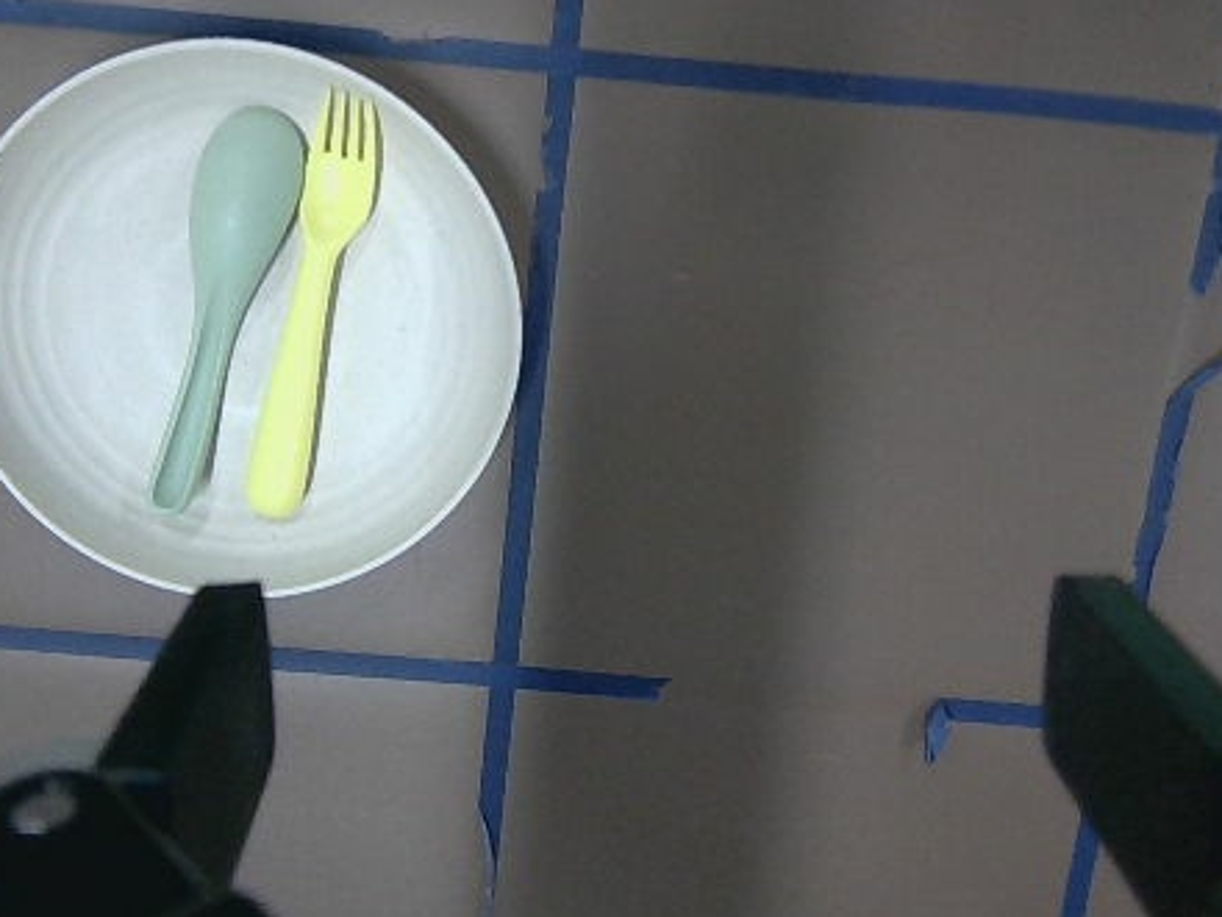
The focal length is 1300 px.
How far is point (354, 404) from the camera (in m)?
0.480
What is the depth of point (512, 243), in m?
0.471
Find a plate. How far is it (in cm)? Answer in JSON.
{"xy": [68, 276], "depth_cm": 46.9}
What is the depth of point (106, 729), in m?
0.509
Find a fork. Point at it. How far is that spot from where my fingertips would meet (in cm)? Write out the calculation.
Where the fingertips would meet: at (654, 616), depth: about 15.9 cm
Fork: at (345, 159), depth: about 44.6 cm
Forward = object depth - fingertip depth = 44.6 - 15.9 = 28.7 cm
Right of the fingertips: about -8.5 cm
Down from the fingertips: about -8.7 cm
Distance = sqrt(forward^2 + right^2 + down^2) = sqrt(28.7^2 + (-8.5)^2 + (-8.7)^2) = 31.2 cm
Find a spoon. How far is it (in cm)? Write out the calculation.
Pixel: (251, 165)
Opposite edges: (165, 510), (266, 108)
Size in the image = sqrt((266 - 165)^2 + (510 - 108)^2) = 414 px
True size: about 15.5 cm
Depth = focal length * true size / size in the image = 1300 * 15.5 / 414 = 48.7 cm
